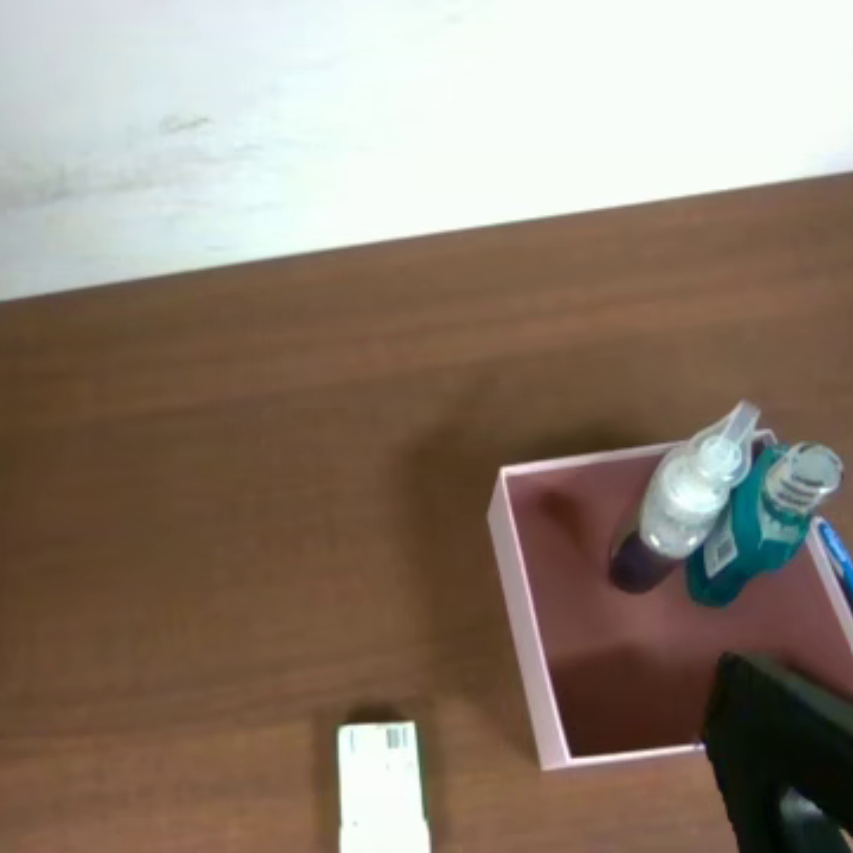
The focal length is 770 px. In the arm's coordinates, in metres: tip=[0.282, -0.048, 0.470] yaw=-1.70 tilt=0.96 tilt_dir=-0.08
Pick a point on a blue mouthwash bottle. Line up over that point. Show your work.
Blue mouthwash bottle: pixel (761, 529)
Going straight down, the gripper lands at: (396, 816)
Offset right in the picture ≈ 0.222 m
Offset up in the picture ≈ 0.151 m
Picture right, in the arm's axes = (cos(yaw), sin(yaw)) = (cos(-1.70), sin(-1.70)) = (-0.129, -0.992)
Picture up, in the arm's axes = (-sin(yaw), cos(yaw)) = (0.992, -0.129)
Move = offset right × picture right + offset up × picture up = 0.222 × (-0.129, -0.992) + 0.151 × (0.992, -0.129) = (0.121, -0.240) m
Target = tip + move = (0.282, -0.048) + (0.121, -0.240) = (0.403, -0.288) m
Length of the move = √(0.121² + (-0.240)²) = 0.269 m
Lined up before moving (within 0.02 m)? 0.269 ≥ 0.02, so no
